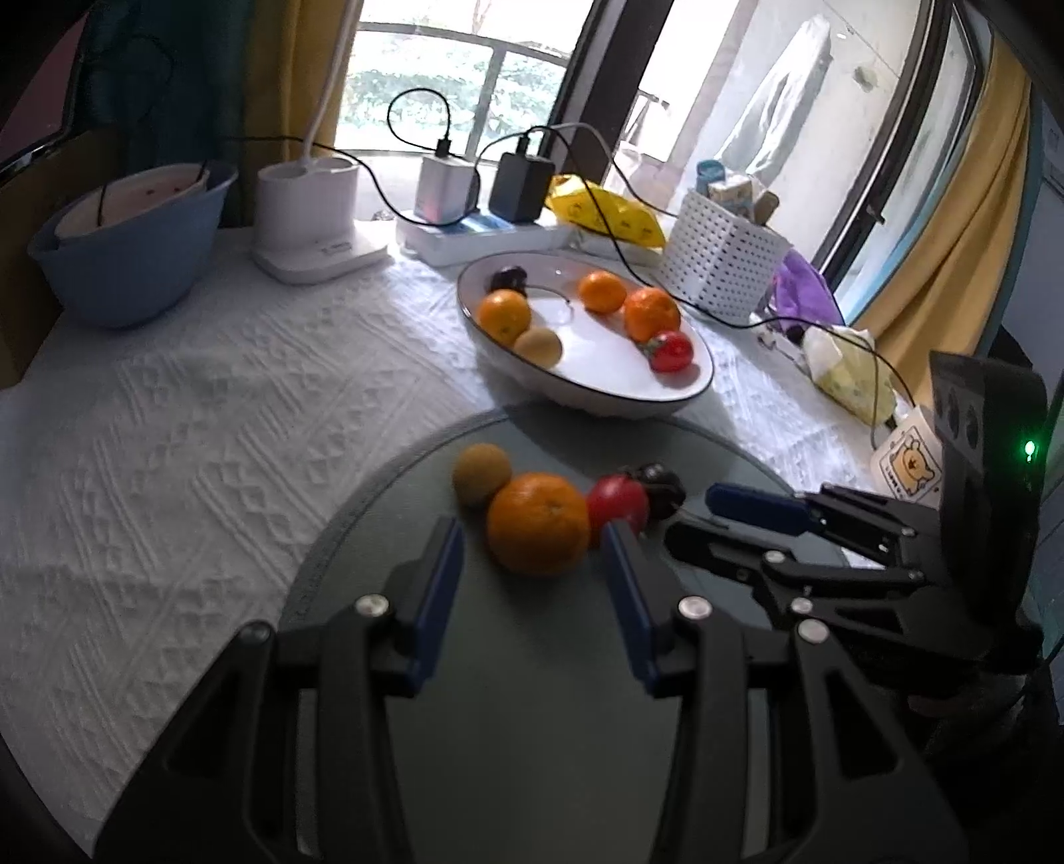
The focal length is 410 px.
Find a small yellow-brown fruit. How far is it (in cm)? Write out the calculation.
Position in the image: (481, 472)
Edge pixels: (454, 496), (502, 449)
Apparent size = √((502 − 454)² + (496 − 449)²) = 67 px
Physical size ≈ 2.7 cm
Depth = focal length × physical size ÷ apparent size = 410 × 2.7 ÷ 67 = 16.5 cm
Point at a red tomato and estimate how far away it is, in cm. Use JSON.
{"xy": [617, 502], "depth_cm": 15.5}
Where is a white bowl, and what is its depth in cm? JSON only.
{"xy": [599, 393], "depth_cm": 19.1}
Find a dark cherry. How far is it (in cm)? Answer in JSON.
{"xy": [660, 486], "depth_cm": 17.4}
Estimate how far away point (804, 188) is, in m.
1.039
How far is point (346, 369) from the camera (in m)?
0.201
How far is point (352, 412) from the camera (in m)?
0.184
